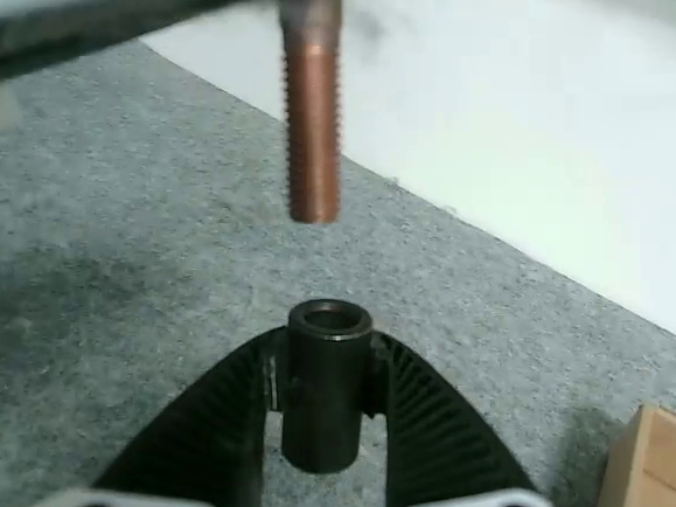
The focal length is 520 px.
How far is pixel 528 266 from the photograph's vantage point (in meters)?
0.456

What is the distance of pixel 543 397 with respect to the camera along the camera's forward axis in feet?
1.069

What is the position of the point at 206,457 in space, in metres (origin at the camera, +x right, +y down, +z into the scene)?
(-0.021, 0.032, 0.084)

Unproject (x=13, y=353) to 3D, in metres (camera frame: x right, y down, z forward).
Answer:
(-0.155, 0.048, 0.258)

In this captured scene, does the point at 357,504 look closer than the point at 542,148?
Yes

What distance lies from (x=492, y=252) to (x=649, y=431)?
219 mm

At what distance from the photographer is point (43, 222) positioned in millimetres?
344

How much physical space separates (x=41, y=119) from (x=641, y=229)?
19.93 inches

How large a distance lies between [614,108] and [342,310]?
37.7 centimetres

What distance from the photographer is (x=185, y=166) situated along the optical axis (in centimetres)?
44.9

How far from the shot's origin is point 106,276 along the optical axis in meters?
0.317

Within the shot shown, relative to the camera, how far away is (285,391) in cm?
11.4

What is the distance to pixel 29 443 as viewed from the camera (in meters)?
0.225

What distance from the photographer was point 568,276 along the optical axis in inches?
18.33

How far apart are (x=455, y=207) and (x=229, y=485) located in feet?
1.481

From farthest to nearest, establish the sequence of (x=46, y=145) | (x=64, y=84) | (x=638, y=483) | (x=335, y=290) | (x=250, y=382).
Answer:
(x=64, y=84)
(x=46, y=145)
(x=335, y=290)
(x=638, y=483)
(x=250, y=382)

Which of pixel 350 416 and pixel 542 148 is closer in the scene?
pixel 350 416

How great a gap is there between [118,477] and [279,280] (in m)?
0.279

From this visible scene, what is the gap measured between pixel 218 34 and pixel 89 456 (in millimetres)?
502

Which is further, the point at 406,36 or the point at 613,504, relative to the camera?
the point at 406,36

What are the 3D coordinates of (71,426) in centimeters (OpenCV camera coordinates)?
(-11.6, 7.5, 23.5)

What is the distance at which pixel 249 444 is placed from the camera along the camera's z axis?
8.8 centimetres

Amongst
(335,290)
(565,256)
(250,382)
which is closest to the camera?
(250,382)
